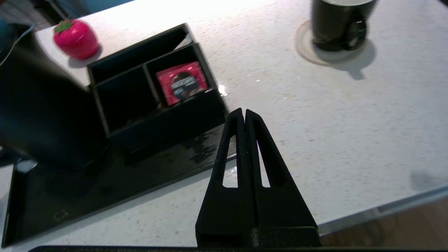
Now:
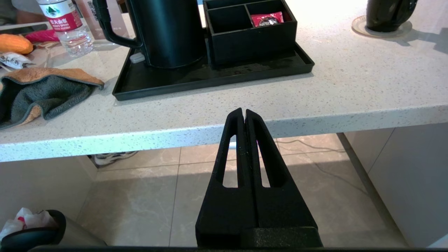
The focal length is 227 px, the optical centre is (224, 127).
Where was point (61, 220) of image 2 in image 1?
out of view
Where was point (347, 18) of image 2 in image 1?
[291, 22]
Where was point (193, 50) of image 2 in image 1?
[95, 144]
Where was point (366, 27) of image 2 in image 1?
[313, 43]
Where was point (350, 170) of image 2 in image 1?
hidden
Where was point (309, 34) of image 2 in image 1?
[244, 65]
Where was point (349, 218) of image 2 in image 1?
hidden
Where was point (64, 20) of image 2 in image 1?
out of view
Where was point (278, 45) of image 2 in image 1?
[201, 112]
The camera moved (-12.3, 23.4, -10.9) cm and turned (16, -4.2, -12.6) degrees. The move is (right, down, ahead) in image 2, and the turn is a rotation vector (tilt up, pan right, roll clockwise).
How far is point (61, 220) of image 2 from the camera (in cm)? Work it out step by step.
In image 1: out of view, so can't triangulate
Estimated depth ≈ 85.0 cm
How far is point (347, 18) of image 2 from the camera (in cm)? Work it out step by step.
In image 1: (291, 22)
Lens distortion: small
Corrected for the turn = (291, 22) rotated by (-16, 4.2, 12.6) degrees = (317, 107)
Parallax in y = 107 - 18 = 89 px
Pixels from centre = 107 - 127 = -20 px
Depth = (focal length · move down - pixels from centre · move ahead) / parallax = (227 · 23.4 - (-20) · (-10.9)) / 89 = (5311.8 - 218) / 89 = 5093.8 / 89 = 57.2 cm
